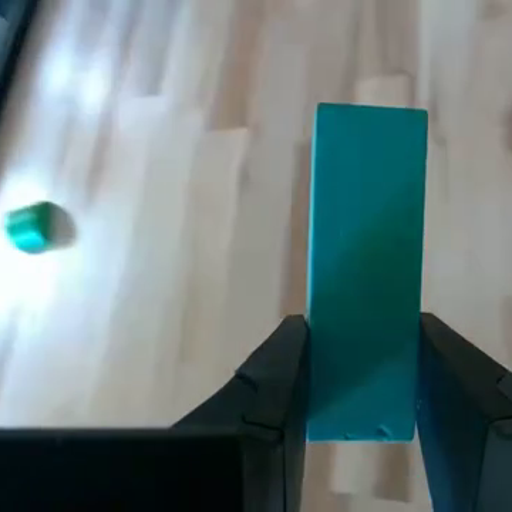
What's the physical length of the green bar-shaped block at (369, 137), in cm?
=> 7.0 cm end to end.
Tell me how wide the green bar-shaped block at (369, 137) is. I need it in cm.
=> roughly 2.3 cm
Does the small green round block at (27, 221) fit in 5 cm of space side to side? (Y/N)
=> Y
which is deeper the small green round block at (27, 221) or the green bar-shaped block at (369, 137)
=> It's the small green round block.
